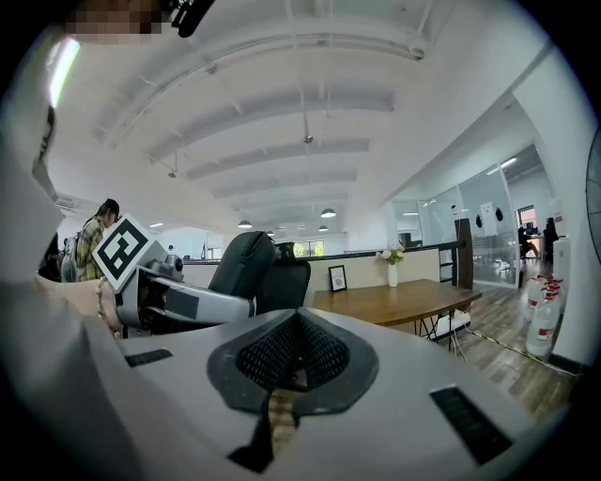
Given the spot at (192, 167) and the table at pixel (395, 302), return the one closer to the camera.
table at pixel (395, 302)

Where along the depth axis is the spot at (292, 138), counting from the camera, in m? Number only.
2.912

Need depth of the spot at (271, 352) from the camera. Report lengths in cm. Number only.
7.3

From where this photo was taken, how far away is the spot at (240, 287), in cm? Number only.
13.3

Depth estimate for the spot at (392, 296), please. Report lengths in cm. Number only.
78.0

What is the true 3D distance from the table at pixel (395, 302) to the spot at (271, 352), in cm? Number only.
88.9

